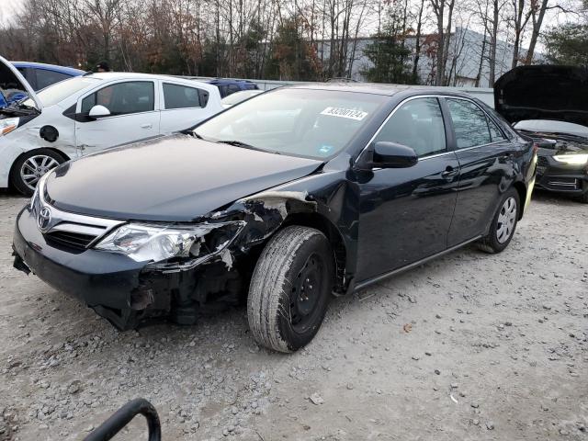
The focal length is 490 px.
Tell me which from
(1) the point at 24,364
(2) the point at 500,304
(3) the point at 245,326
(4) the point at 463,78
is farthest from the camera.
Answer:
(4) the point at 463,78

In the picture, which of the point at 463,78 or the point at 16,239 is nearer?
the point at 16,239

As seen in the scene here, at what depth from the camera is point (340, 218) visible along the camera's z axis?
2898 mm

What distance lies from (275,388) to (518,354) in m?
1.59

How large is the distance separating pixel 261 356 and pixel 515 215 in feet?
11.0

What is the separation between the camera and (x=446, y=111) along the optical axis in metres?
3.91

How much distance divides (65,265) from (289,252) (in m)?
1.10

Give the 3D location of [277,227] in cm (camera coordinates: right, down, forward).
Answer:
(-9, 4, 262)

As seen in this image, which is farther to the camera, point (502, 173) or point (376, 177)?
point (502, 173)

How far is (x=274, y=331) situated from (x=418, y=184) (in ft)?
4.96

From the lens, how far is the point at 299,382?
8.63ft

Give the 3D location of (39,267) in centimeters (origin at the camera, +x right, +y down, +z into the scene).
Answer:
(-130, 24, 251)

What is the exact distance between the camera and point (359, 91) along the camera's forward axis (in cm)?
364

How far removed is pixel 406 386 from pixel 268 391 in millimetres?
751

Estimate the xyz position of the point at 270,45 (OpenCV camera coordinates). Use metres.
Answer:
(-1.47, -10.95, 30.81)

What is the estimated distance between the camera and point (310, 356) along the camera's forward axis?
2.86 m

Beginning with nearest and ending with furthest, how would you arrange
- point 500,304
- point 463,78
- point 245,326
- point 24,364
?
point 24,364 < point 245,326 < point 500,304 < point 463,78

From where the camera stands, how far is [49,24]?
37.7 metres

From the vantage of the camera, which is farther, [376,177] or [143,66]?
[143,66]

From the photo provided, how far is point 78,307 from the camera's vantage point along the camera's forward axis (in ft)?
10.5

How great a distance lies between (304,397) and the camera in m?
2.52

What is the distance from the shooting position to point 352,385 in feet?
8.67

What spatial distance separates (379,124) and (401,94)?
47 centimetres
